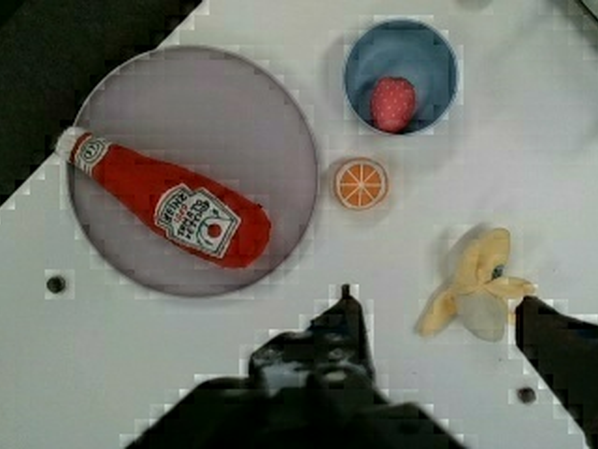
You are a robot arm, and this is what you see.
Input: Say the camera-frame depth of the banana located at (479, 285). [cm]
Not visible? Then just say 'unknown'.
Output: roughly 57.2 centimeters
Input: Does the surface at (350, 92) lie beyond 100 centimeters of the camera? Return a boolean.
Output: false
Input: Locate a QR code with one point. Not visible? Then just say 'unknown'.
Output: unknown
